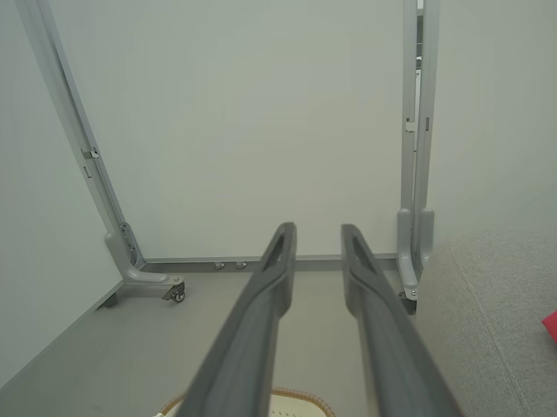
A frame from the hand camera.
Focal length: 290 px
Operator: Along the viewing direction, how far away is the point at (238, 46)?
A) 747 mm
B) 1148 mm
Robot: A) 747 mm
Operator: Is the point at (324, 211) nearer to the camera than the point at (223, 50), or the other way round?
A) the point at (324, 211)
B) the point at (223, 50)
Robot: B) the point at (223, 50)
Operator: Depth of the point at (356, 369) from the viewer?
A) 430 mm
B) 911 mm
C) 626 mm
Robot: C) 626 mm
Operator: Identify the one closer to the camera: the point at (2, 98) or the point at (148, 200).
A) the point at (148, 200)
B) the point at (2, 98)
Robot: B) the point at (2, 98)
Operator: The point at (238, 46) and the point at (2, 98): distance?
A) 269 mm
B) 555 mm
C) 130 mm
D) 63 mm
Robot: B) 555 mm
